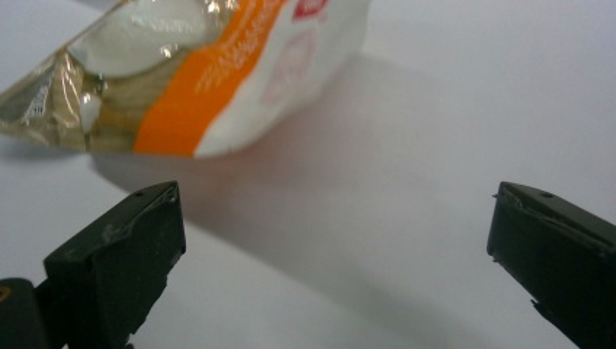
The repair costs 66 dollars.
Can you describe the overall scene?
A shiny plastic package with orange, white and gold areas is at the upper left, above a plain white surface. Two black gripper fingers reach in from the lower left and right edges. A soft shadow falls across the surface between them.

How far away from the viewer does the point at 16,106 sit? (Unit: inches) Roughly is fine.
7 inches

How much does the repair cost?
66 dollars

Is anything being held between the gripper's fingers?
No, the fingers are open with nothing between them.

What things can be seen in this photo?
A shiny plastic package, two black gripper fingers, a white surface

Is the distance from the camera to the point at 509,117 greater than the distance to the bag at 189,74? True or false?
True

